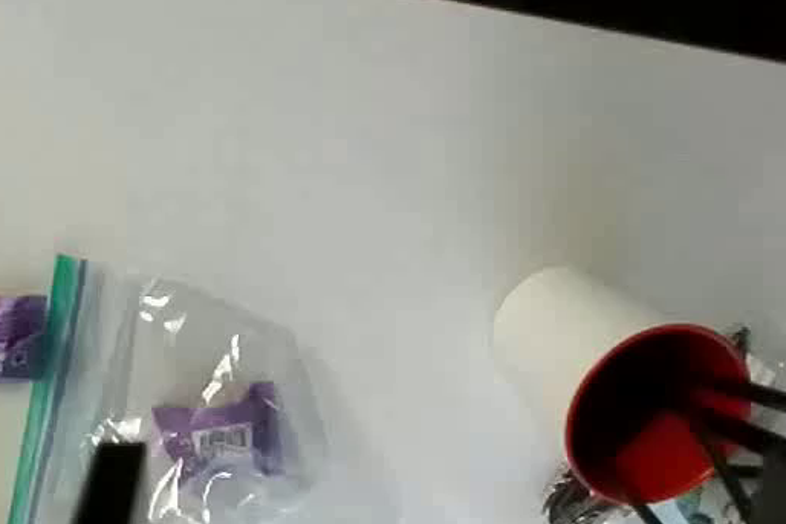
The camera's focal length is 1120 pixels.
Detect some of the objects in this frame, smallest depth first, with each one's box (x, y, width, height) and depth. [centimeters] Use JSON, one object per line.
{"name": "red and white cup", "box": [492, 266, 259, 238], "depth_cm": 55.1}
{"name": "purple candy wrapper", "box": [151, 380, 130, 100], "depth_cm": 56.5}

